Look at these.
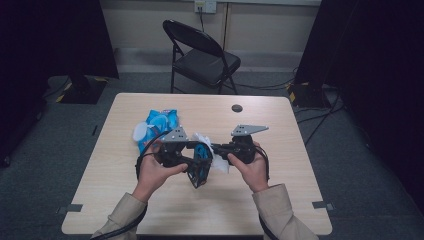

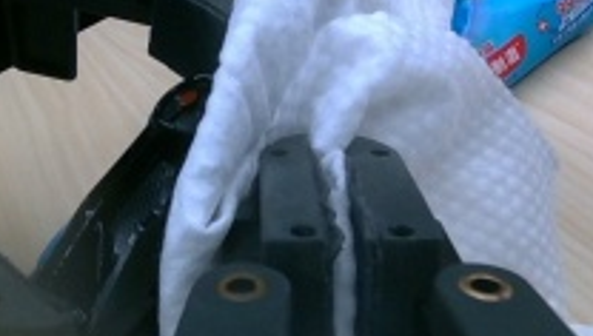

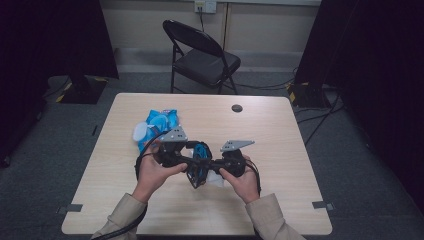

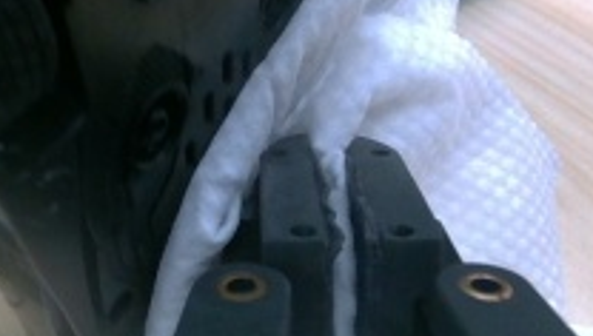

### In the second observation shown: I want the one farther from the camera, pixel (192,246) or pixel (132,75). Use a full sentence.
Seen from the camera, of pixel (192,246) and pixel (132,75) the further one is pixel (132,75).

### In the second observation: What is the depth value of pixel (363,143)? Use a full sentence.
Pixel (363,143) appears at a camera distance of 107 mm.

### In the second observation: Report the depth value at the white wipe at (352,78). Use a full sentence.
Measured from the camera, the white wipe at (352,78) is 115 mm away.

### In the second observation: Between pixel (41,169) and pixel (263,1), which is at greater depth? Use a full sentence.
Checking pixel (41,169) against pixel (263,1), the farther from the camera turns out to be pixel (41,169).

